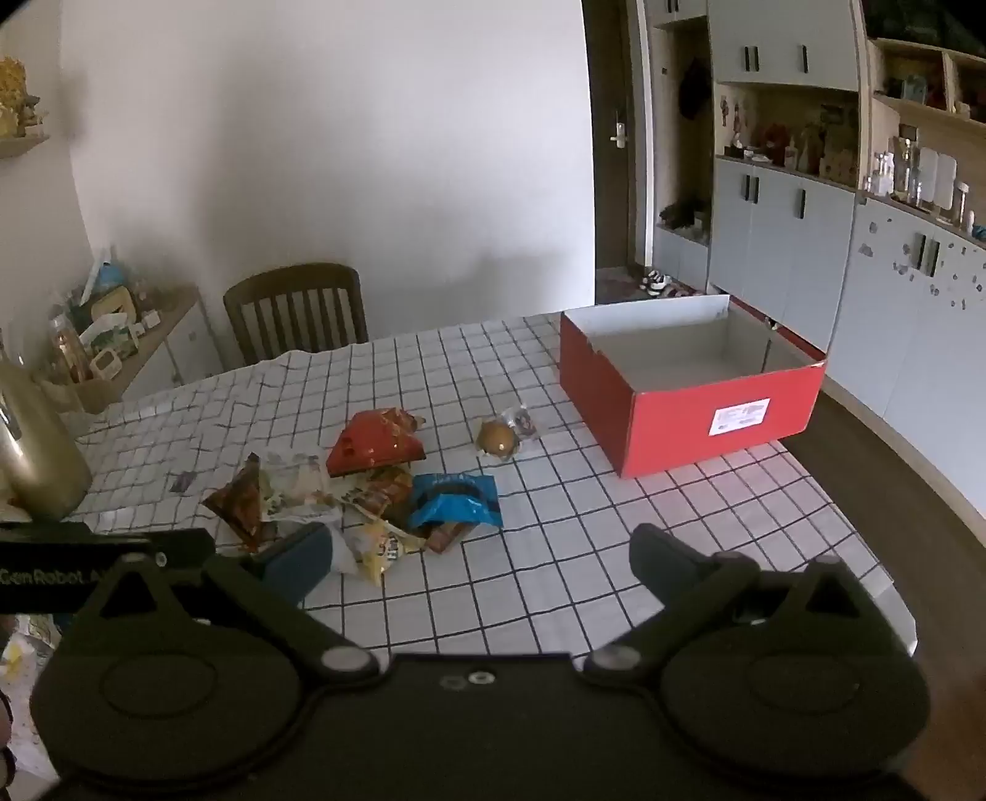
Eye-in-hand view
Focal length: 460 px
For my depth test, please say which of the red box and the red bag is the farther object.
red box
What's the physical length of the red bag (m)?
0.091
